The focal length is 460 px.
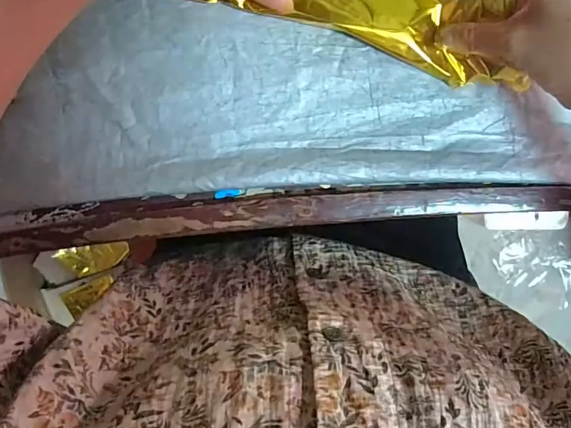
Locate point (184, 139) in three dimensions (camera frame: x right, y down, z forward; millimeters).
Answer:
(-71, -55, 322)

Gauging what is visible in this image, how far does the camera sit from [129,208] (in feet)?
1.08

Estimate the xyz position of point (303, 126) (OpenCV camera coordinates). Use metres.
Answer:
(0.013, -0.062, 0.325)

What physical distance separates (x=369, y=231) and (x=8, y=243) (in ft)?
1.23

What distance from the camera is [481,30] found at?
27.6 centimetres

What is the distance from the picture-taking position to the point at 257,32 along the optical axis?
0.31 m

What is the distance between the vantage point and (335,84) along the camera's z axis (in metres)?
0.32

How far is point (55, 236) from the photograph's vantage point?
31.6 cm

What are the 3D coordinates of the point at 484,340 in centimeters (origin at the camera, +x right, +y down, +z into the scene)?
(14.4, 8.6, 30.0)

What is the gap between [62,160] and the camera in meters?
0.32

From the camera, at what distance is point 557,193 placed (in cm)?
32.7

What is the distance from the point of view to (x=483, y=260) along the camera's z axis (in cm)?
113.8

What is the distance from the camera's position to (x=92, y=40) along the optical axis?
1.005ft
